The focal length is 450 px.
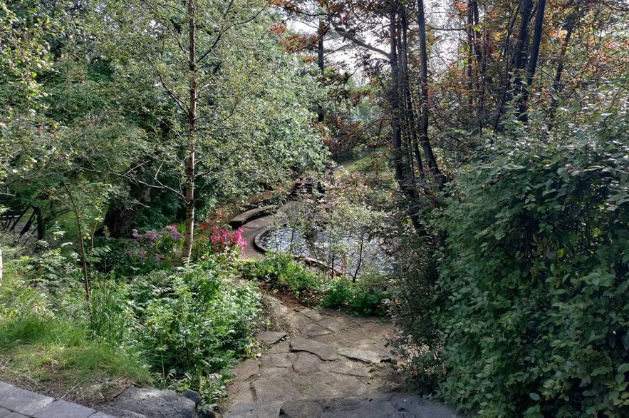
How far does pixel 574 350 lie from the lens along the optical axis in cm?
187

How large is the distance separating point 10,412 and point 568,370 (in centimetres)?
304

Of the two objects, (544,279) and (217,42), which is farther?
(217,42)

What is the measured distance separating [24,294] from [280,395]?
2598 millimetres

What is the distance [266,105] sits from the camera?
6.47m

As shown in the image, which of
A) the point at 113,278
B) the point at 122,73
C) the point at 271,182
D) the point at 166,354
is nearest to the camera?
the point at 166,354

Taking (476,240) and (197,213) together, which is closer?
(476,240)

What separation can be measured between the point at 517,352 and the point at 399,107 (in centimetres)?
291

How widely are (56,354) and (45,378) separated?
0.29 meters

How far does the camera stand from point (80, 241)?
15.9 feet

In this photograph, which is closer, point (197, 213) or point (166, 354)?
point (166, 354)

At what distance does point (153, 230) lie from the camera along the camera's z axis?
27.8ft

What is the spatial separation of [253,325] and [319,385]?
53.5 inches

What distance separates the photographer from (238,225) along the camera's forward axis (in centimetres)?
1319

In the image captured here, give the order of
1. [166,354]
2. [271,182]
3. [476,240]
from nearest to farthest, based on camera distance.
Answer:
1. [476,240]
2. [166,354]
3. [271,182]

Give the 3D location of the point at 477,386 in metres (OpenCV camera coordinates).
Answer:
(0.93, 1.01, 2.57)

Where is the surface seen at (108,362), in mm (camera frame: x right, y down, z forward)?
(-1534, 1144, 3363)

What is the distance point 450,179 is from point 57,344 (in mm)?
3548

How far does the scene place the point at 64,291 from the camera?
16.2ft

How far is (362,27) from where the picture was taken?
476 centimetres

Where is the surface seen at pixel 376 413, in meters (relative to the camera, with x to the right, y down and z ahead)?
(0.42, 1.39, 3.08)

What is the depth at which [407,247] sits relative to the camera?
12.4ft

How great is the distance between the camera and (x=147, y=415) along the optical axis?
2885 millimetres
